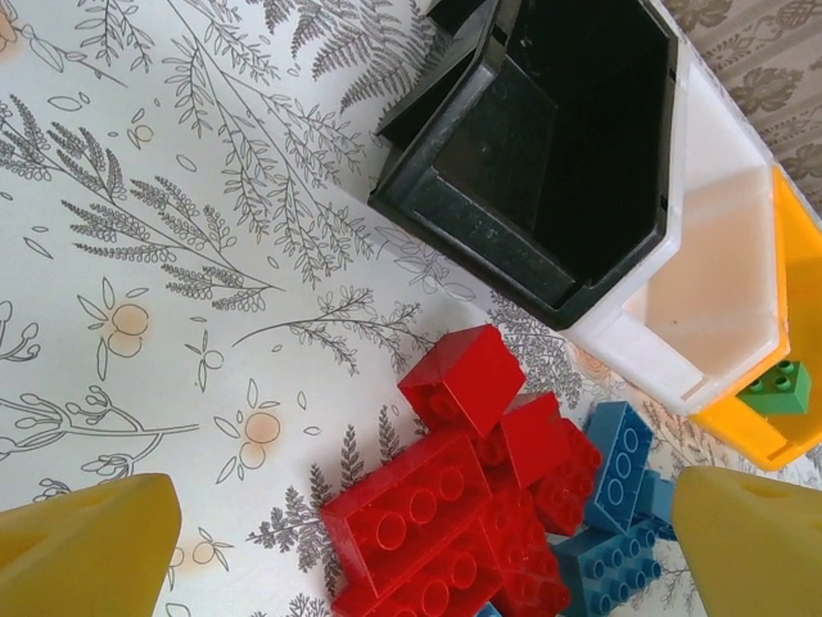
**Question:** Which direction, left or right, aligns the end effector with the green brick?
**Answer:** Right.

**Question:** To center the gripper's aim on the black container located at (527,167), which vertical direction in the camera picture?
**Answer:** Up.

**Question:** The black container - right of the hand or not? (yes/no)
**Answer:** Yes.

